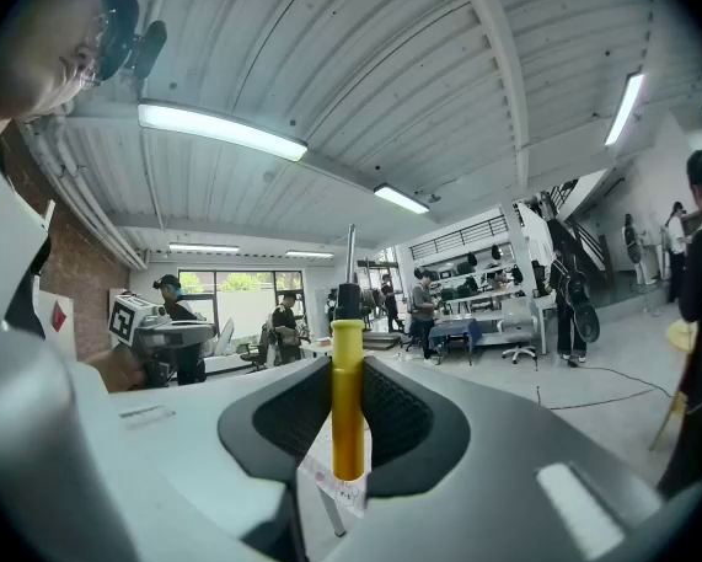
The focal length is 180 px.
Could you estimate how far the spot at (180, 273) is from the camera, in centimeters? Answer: That's 384.4 centimeters.
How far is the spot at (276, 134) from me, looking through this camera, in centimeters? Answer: About 99.9 centimeters from the camera.
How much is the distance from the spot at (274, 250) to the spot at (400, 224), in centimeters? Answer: It comes to 317.3 centimeters.
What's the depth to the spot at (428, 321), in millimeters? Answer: 3003 millimeters from the camera.
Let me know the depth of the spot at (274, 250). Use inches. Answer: The spot at (274, 250) sits about 180.1 inches away.
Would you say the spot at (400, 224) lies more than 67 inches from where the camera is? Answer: Yes
